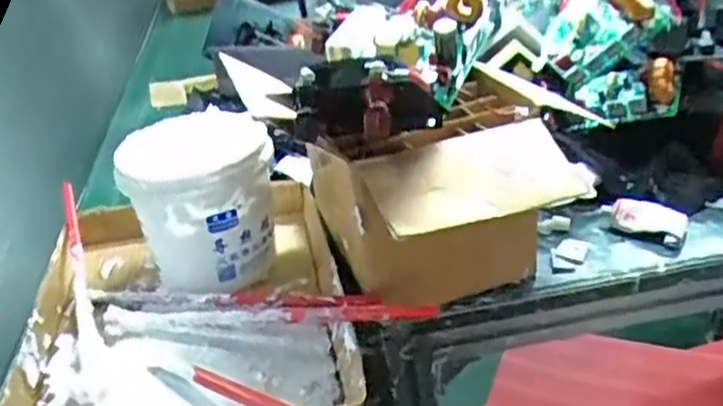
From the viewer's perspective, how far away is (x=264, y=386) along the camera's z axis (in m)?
0.501

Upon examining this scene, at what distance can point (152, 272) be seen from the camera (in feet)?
2.124

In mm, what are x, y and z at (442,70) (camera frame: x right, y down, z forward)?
(69, -112, 595)

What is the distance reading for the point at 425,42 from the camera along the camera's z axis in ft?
2.121

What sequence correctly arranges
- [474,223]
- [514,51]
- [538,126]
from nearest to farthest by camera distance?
[474,223]
[538,126]
[514,51]

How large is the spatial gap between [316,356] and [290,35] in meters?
0.564

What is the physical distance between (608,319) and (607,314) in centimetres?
1.0

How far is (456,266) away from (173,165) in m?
0.233

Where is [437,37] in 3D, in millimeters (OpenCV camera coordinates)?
(66, -143, 608)

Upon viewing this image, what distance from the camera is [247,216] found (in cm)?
58.5

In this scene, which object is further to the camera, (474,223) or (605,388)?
(605,388)

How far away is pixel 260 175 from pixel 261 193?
0.057 feet

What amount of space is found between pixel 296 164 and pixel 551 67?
28.1 cm

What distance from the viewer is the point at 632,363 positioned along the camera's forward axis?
1.037 meters

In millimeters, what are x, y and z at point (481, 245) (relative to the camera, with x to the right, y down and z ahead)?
(82, 29, 480)

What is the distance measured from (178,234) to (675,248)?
1.327ft

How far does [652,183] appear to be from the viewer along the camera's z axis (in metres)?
0.681

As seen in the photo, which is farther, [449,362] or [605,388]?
[605,388]

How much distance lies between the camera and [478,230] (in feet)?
1.488

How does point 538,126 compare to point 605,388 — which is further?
point 605,388

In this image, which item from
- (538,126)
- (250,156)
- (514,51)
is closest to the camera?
(538,126)

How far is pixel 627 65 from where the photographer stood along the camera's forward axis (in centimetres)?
69.9

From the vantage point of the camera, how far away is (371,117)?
17.58 inches
